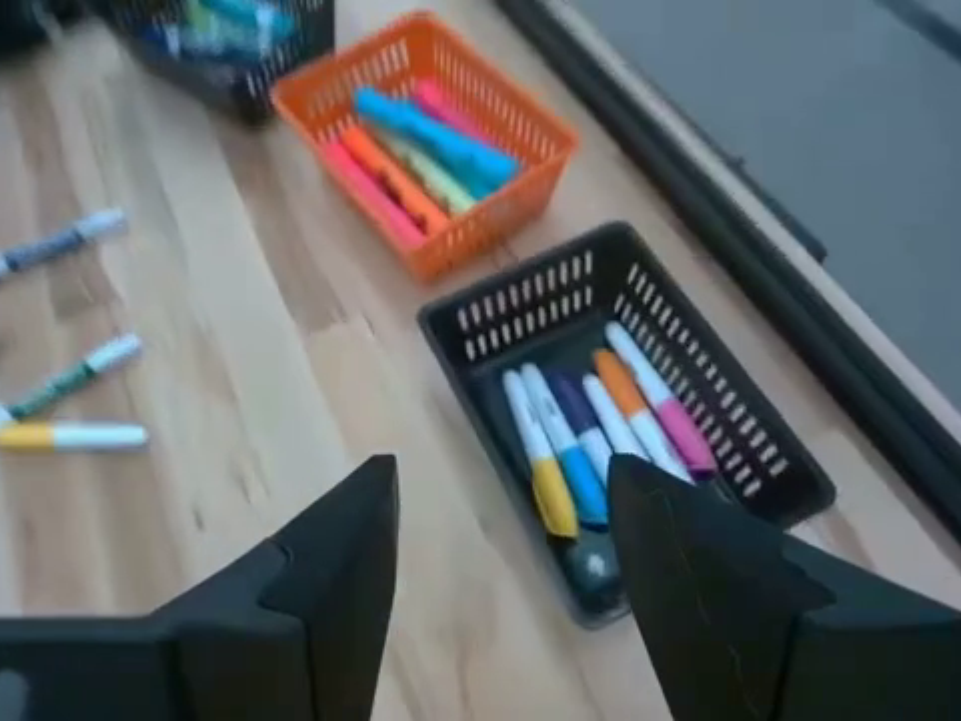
Side offset from my fingertips to the black basket at (629, 423)?
3.1 inches to the right

How far does the arm still need to advance before the fingertips are even with the black basket at (629, 423)?
7.3 inches

